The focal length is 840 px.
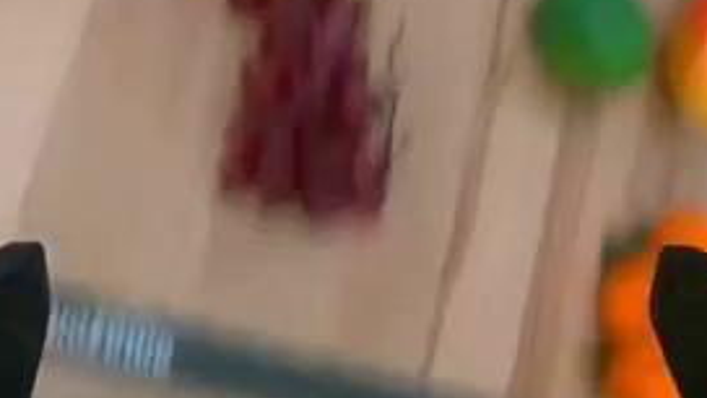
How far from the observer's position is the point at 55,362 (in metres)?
0.319

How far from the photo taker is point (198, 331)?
0.344m

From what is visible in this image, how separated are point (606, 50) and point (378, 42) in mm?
106

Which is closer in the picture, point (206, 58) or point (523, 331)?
point (206, 58)

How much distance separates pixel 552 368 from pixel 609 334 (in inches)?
1.36

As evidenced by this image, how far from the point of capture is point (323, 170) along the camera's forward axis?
0.332 meters

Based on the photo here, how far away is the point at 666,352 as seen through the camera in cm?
11.1

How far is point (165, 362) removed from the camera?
337 mm

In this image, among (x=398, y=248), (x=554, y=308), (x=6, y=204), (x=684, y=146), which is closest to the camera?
(x=6, y=204)

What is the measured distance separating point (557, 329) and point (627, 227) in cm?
6.7

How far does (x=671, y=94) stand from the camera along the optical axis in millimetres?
461

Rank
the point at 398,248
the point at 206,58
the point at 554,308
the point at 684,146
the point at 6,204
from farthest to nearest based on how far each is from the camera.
the point at 684,146 → the point at 554,308 → the point at 398,248 → the point at 206,58 → the point at 6,204

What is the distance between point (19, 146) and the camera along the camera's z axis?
318mm

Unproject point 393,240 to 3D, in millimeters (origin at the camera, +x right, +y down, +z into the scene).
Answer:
(17, 18, 386)

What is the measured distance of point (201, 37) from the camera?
0.352 m

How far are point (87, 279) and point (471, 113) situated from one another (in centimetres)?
19.5

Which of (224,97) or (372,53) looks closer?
(224,97)

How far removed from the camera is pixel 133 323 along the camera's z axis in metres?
0.333

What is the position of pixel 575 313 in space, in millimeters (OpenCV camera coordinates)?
(107, 55, 425)

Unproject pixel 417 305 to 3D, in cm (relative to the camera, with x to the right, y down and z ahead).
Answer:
(2.8, 4.8, 38.9)

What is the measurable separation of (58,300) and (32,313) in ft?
0.780

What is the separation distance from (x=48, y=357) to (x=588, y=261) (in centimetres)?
26.0

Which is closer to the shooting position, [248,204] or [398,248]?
[248,204]
